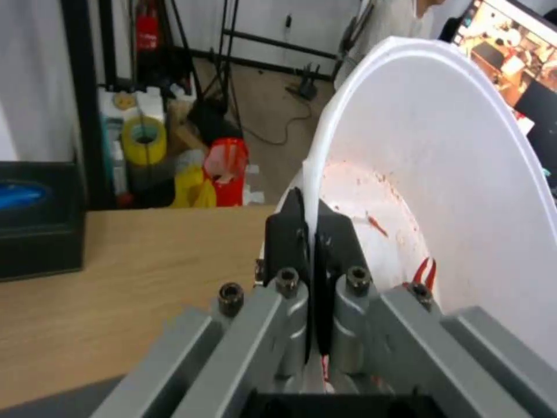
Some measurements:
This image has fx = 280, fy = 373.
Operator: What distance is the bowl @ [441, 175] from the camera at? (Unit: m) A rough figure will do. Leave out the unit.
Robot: 0.23
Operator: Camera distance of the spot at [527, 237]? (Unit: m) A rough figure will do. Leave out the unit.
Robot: 0.20
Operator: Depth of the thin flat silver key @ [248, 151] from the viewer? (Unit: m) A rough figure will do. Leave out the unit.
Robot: Not in this picture
